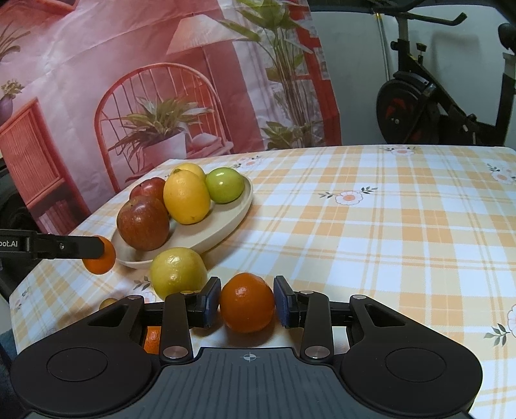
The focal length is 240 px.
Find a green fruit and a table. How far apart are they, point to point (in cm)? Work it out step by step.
Green fruit: pixel (225, 184), depth: about 28.9 cm
Table: pixel (387, 226), depth: about 19.3 cm
Gap in the image plane: about 16.2 cm
Depth gap = 28.9 - 19.3 = 9.6 cm
Straight-line distance = sqrt(gap in the image plane^2 + depth gap^2) = sqrt(16.2^2 + 9.6^2) = 18.8 cm
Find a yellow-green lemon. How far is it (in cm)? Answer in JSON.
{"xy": [177, 272], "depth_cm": 17.2}
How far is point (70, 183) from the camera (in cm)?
59.9
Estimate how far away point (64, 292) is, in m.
0.26
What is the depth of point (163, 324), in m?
0.07
